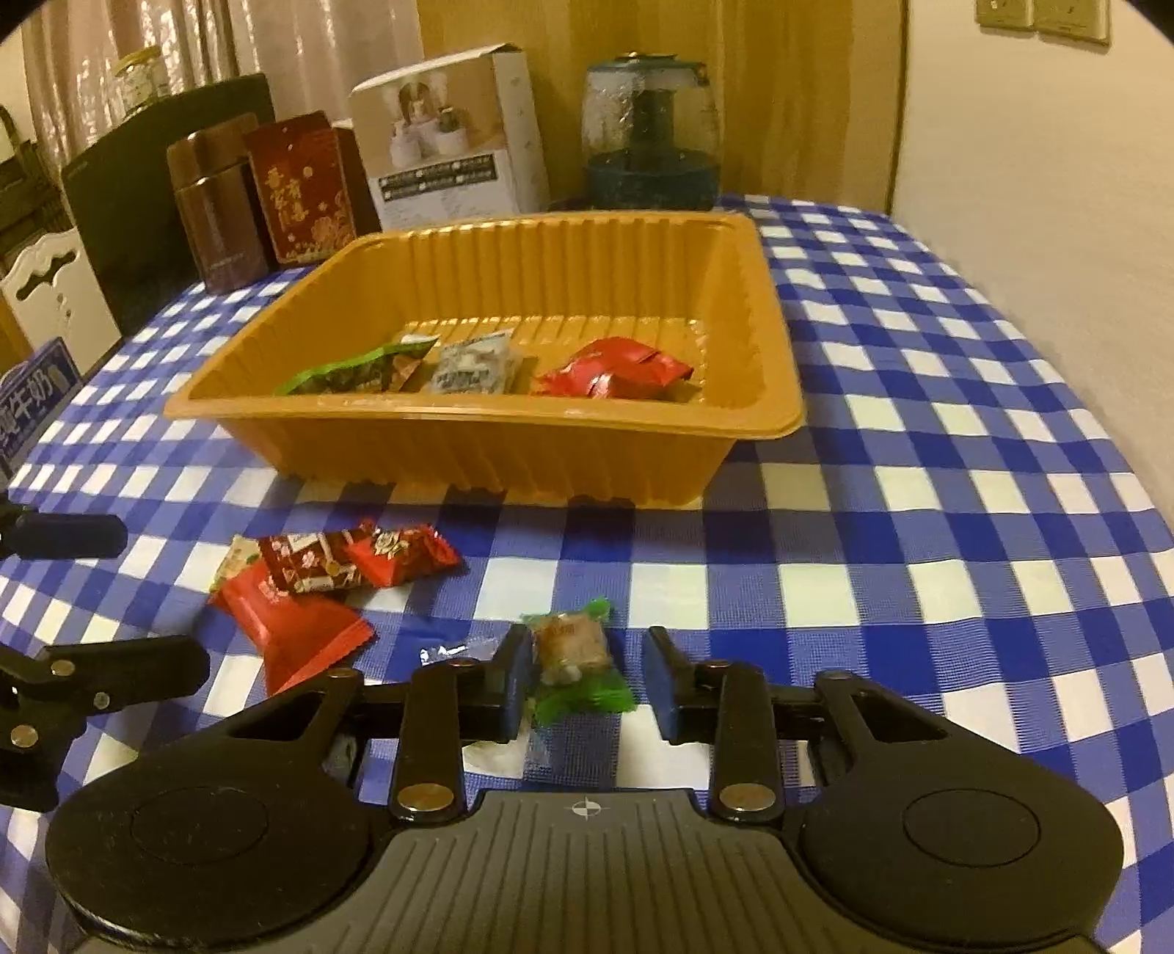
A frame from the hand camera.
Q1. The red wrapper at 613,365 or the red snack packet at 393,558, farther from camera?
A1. The red wrapper is more distant.

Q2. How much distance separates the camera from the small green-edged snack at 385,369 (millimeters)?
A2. The small green-edged snack at 385,369 sits about 274 millimeters away.

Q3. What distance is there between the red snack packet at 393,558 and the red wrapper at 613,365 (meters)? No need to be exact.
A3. Roughly 0.13 meters in a straight line.

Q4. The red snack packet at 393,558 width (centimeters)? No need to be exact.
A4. 2 centimeters or so.

